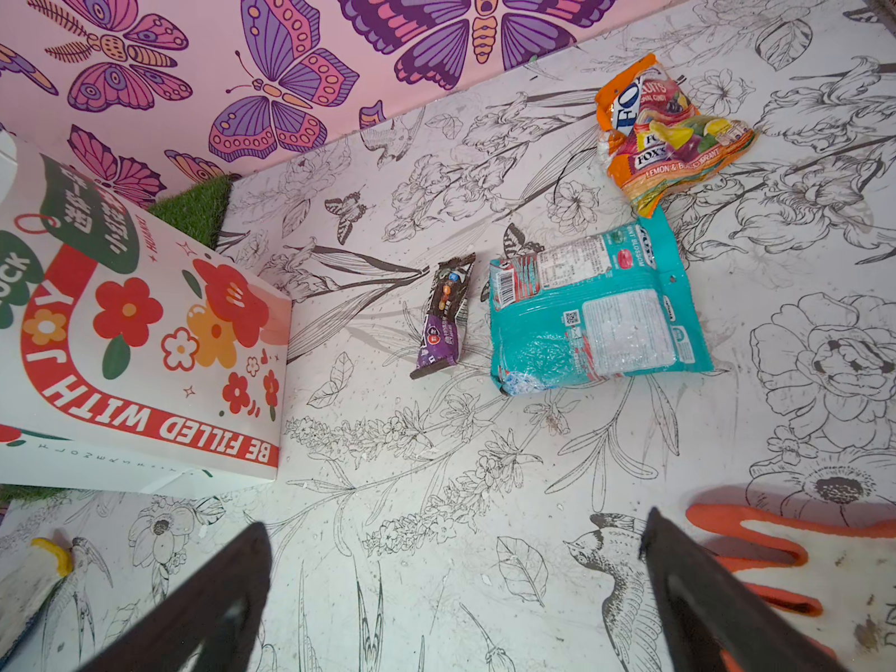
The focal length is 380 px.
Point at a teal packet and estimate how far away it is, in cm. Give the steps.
Pixel: (592, 313)
Edge pixels: (493, 345), (690, 288)
Size in the image = √((690 - 493)² + (345 - 288)²) = 205 px
True size ≈ 16.5 cm
Depth = focal length × true size / size in the image = 380 × 16.5 / 205 = 30.6 cm
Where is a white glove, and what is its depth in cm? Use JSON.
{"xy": [15, 600], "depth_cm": 44.1}
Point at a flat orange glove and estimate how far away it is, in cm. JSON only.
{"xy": [860, 581], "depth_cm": 20.4}
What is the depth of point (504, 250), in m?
0.403
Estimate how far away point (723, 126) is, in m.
0.336
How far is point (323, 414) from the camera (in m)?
0.404
